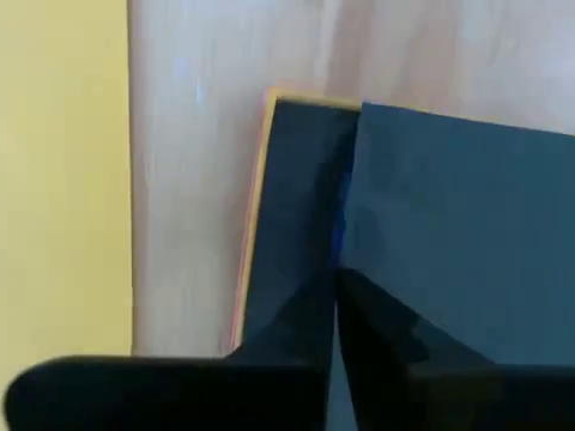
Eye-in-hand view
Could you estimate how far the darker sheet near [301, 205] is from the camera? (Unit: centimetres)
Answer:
11.7
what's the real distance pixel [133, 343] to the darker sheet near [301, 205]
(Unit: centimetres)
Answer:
7.1
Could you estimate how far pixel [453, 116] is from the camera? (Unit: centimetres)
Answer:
11.8
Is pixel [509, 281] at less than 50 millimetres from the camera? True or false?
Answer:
false
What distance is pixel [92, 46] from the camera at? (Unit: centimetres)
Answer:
11.1
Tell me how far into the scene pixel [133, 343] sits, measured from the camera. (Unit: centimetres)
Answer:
12.7
